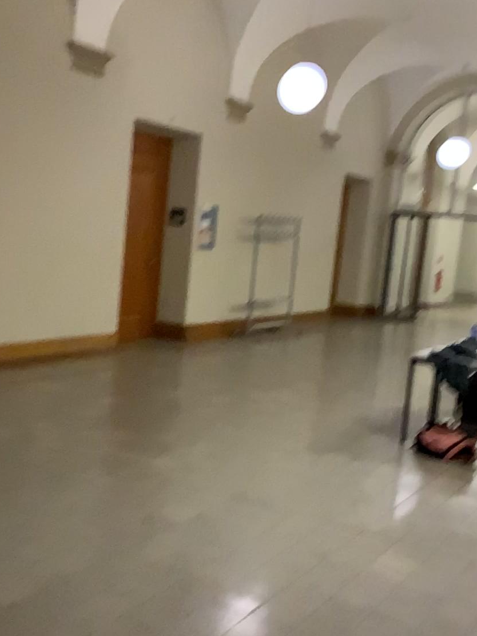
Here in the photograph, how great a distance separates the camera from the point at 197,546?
14.1ft

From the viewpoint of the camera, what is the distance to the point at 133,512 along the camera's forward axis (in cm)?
462

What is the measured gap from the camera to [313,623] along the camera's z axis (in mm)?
3642

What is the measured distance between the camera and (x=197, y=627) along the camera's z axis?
348 centimetres

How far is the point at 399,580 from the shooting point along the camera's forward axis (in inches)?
164
